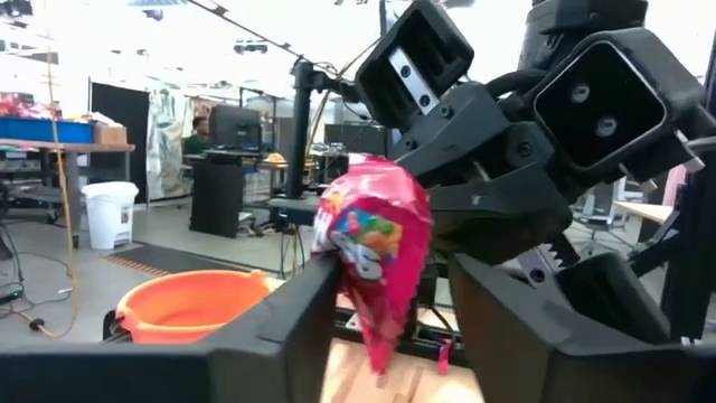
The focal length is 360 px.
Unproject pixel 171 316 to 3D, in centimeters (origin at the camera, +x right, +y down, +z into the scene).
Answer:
(-24.0, 14.1, 45.7)

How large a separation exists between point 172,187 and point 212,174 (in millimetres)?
1422

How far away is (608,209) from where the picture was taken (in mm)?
3781

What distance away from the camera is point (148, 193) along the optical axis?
5.00m

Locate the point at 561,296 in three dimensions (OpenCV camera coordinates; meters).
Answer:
(0.085, 0.039, 0.154)

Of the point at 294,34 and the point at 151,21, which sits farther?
the point at 151,21

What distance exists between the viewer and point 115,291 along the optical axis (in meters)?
2.63

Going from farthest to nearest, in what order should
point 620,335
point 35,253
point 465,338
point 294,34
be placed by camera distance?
point 294,34
point 35,253
point 465,338
point 620,335

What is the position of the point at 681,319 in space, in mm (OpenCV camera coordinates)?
(395, 141, 442)

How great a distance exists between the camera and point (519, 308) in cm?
7.1

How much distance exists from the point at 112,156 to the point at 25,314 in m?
2.13

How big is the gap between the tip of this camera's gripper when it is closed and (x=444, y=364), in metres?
0.48

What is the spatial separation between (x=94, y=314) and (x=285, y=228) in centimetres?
198.7

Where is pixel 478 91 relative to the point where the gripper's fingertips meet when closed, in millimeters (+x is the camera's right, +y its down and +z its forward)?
(39, -67, 42)

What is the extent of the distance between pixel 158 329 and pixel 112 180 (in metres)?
4.40

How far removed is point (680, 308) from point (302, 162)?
2.916 feet

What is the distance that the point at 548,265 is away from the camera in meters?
0.16

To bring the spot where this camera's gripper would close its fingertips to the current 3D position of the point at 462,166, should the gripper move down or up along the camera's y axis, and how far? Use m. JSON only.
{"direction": "up", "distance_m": 0.036}

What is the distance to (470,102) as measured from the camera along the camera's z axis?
151 millimetres

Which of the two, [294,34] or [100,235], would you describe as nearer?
[100,235]

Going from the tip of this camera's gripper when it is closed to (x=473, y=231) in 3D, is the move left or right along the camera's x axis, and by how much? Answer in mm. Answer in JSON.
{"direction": "right", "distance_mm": 35}

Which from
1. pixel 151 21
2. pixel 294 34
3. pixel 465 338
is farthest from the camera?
pixel 151 21

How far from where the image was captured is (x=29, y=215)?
414.7 cm

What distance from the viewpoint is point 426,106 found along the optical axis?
18.8cm

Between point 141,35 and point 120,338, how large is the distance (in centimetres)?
586.5

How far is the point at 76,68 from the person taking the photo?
14.984 feet

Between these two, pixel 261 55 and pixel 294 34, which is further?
pixel 261 55
